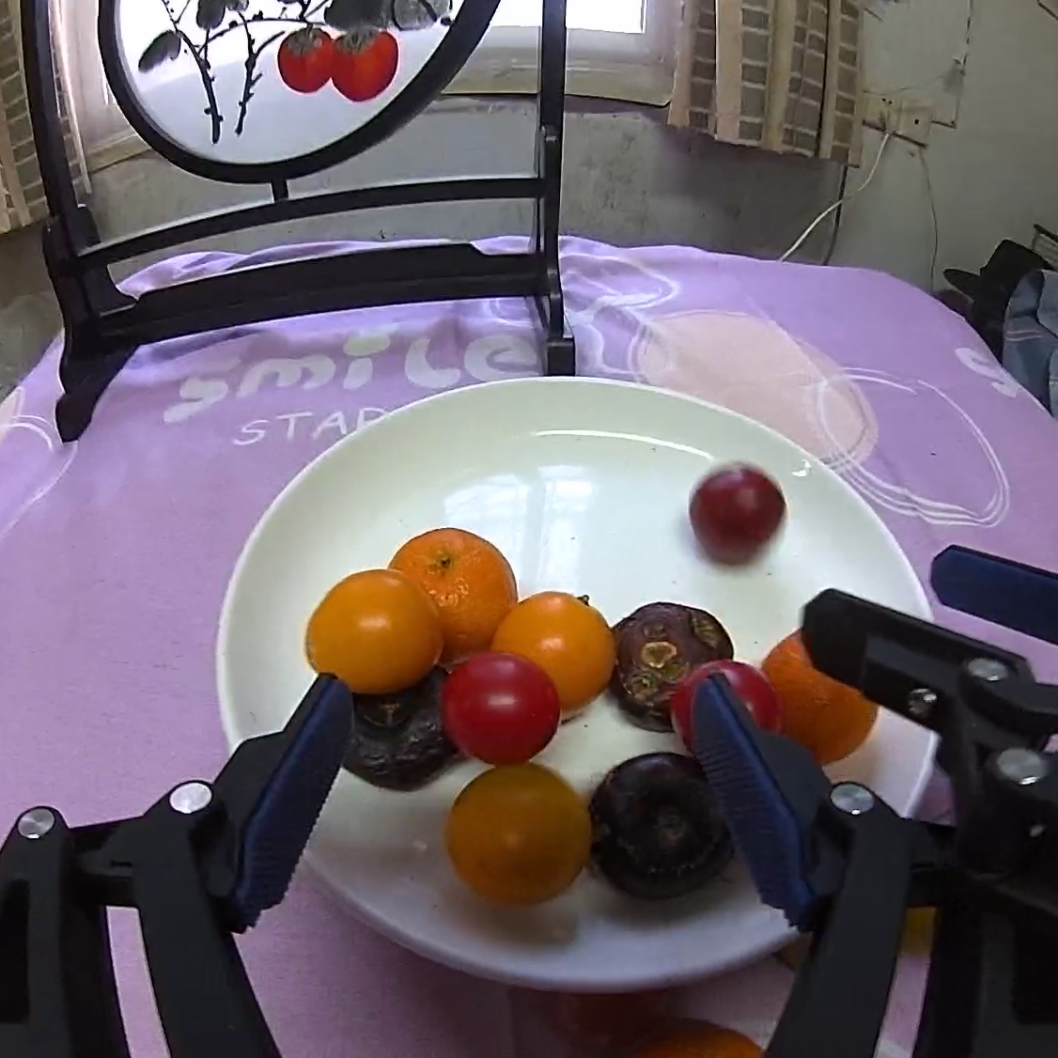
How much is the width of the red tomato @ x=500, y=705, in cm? It's about 3.0 cm across.
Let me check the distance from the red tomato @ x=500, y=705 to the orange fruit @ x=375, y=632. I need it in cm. That's roughly 3.7 cm.
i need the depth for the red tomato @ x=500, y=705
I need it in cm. About 13.5 cm.
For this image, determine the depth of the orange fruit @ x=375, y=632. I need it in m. 0.143 m from the camera.
